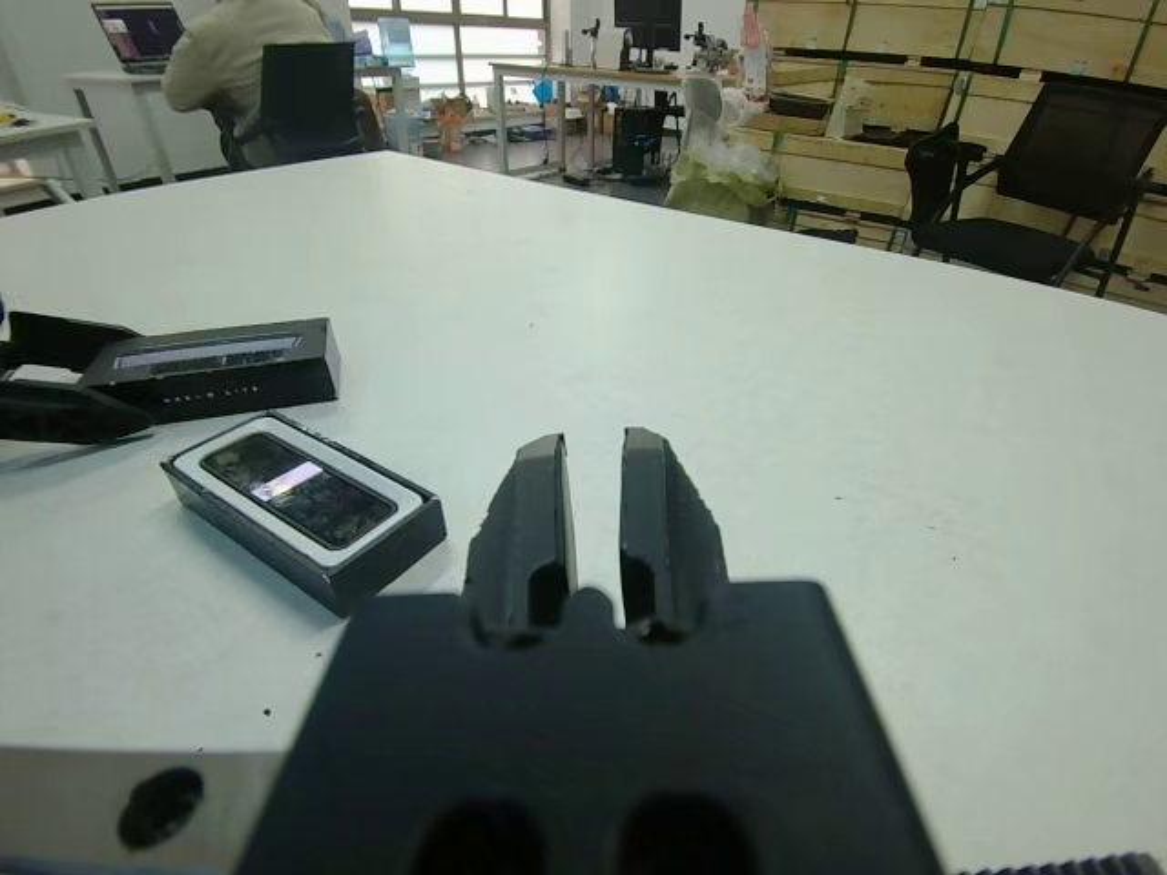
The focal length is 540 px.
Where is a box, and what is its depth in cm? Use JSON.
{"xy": [294, 518], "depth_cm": 19.3}
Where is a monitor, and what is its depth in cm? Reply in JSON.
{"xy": [143, 31], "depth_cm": 206.9}
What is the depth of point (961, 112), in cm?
206.8
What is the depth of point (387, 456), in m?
0.255
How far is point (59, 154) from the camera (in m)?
1.171
